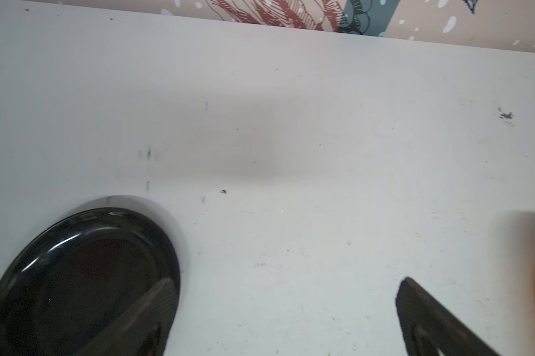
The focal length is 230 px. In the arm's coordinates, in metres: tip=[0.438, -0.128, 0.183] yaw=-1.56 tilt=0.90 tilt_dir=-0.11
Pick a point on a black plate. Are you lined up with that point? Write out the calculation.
Black plate: pixel (80, 288)
Going straight down, the gripper lands at: (258, 277)
Gap right in the picture ≈ -0.160 m
Gap up in the picture ≈ -0.007 m
Picture right, in the arm's axes = (cos(yaw), sin(yaw)) = (cos(-1.56), sin(-1.56)) = (0.011, -1.000)
Picture up, in the arm's axes = (-sin(yaw), cos(yaw)) = (1.000, 0.011)
Move = gap right · picture right + gap up · picture up = -0.160 · (0.011, -1.000) + (-0.007) · (1.000, 0.011) = (-0.009, 0.160) m
Goal = tip + move = (0.438, -0.128) + (-0.009, 0.160) = (0.429, 0.032) m
Length of the move = √((-0.009)² + 0.160²) = 0.160 m
Lined up (within 0.02 m)? 0.160 ≥ 0.02, so no
